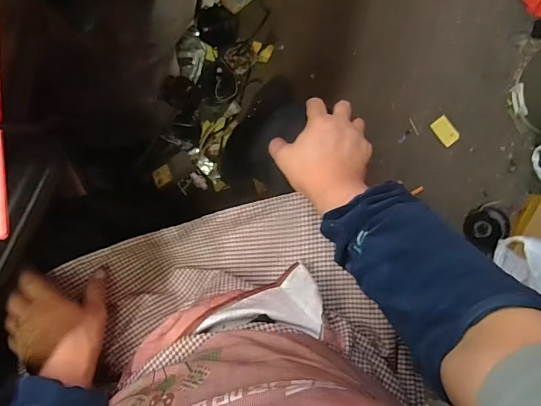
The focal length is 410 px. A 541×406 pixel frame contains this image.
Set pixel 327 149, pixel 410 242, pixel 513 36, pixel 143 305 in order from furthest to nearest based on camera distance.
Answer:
pixel 513 36, pixel 143 305, pixel 327 149, pixel 410 242

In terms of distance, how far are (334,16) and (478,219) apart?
62.1cm

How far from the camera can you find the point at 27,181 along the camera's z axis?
376 mm

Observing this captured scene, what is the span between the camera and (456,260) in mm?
316

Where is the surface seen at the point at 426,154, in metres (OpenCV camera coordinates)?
(0.397, -0.124, 1.056)

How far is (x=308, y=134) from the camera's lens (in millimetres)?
505

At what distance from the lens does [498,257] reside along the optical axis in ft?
2.469

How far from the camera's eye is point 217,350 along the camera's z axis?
1.245 feet

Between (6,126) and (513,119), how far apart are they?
1.102 metres

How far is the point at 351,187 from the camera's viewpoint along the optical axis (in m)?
0.482

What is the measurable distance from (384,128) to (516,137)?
335 millimetres

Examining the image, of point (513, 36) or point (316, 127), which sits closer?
point (316, 127)

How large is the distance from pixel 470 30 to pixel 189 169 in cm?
77.8

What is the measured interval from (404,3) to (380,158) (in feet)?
1.269

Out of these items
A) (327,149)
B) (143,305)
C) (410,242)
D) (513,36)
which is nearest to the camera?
(410,242)

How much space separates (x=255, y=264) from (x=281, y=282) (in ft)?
0.199

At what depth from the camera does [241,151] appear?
41.91 inches

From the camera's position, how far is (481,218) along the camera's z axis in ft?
3.334

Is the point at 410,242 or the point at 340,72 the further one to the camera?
the point at 340,72

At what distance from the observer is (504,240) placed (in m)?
0.749

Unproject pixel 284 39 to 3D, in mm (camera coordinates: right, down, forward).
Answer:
(35, -409, 1043)

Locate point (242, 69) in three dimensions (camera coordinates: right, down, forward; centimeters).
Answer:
(-7.1, -33.0, 102.6)

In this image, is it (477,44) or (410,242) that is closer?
(410,242)
